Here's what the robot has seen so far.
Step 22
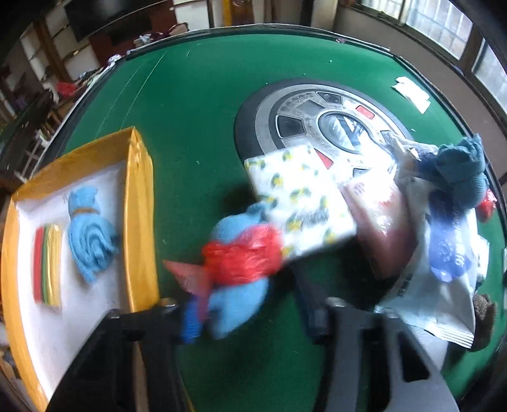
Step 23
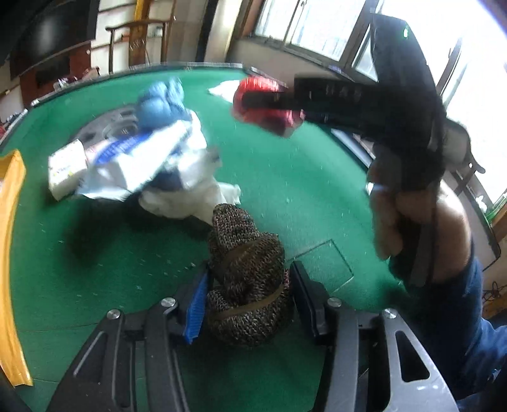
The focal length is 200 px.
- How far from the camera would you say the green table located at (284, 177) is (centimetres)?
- ~24.3 centimetres
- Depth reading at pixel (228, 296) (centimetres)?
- ~9.5 centimetres
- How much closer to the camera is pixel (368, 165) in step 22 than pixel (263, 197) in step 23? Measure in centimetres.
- 5.8 centimetres
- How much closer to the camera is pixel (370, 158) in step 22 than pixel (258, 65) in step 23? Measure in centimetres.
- 121.1 centimetres
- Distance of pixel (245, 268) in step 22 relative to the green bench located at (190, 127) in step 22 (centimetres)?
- ~15.0 centimetres
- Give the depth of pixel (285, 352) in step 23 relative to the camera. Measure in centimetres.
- ~12.2 centimetres
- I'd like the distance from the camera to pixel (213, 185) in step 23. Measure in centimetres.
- ~15.5 centimetres
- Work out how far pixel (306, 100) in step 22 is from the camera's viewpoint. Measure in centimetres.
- ~18.9 centimetres
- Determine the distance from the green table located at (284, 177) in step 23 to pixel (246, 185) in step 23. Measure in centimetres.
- ~5.7 centimetres
